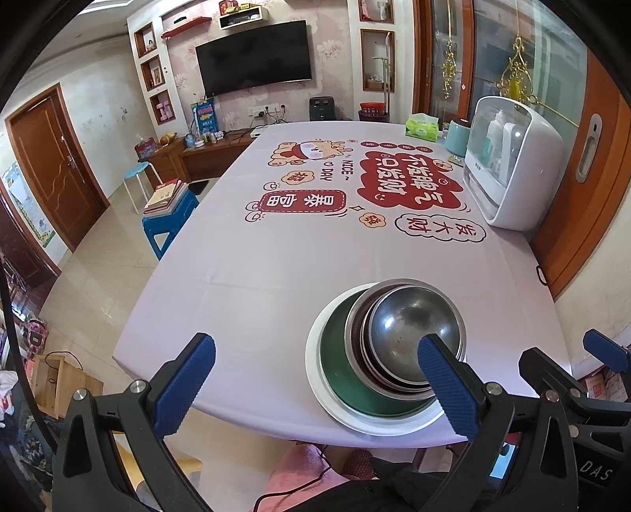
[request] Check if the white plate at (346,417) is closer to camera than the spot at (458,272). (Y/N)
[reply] Y
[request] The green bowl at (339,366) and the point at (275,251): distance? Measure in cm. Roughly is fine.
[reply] 26 cm
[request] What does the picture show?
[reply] A fisheye view of a home interior, with nested bowls on a covered table, gripper jaws in the foreground and a TV on the far wall.
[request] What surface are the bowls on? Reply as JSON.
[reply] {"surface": "table with a pale printed cover"}
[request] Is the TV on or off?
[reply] Off, with a dark screen
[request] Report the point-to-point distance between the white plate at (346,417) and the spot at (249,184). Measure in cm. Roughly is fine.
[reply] 61 cm
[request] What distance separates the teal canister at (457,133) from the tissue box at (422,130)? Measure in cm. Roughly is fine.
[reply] 16 cm
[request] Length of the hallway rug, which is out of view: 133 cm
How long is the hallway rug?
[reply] 133 cm
